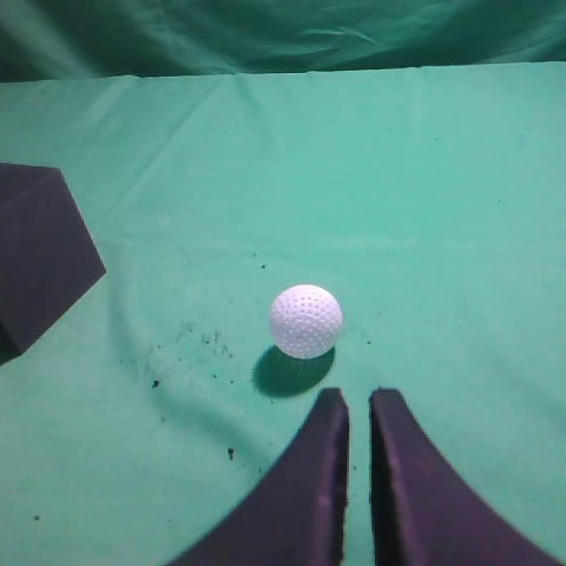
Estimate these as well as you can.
Input: Along the gripper's pointing direction, how far is the fingertip plane from the ball at pixel (304,321)?
Options: 7.7 cm | 15.1 cm | 58.7 cm | 29.8 cm
Output: 15.1 cm
Input: In the approach direction, what's the distance between the fingertips and the cube at pixel (27,252)?
Options: 10.3 cm | 21.1 cm
Output: 21.1 cm
Input: On which side, left or right, of the fingers is the cube at pixel (27,252)?
Options: right | left
Output: left
Input: Sideways, where's the ball at pixel (304,321) compared to the fingertips?
Options: left 2.2 cm | right 2.2 cm
Output: left 2.2 cm
